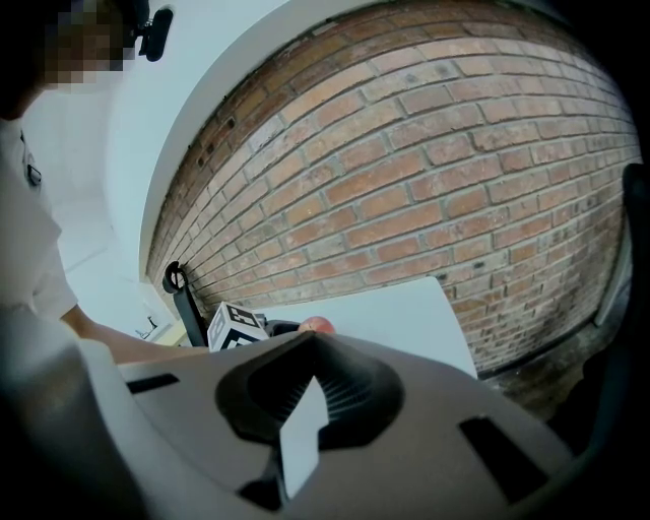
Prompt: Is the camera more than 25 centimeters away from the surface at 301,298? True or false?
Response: True.

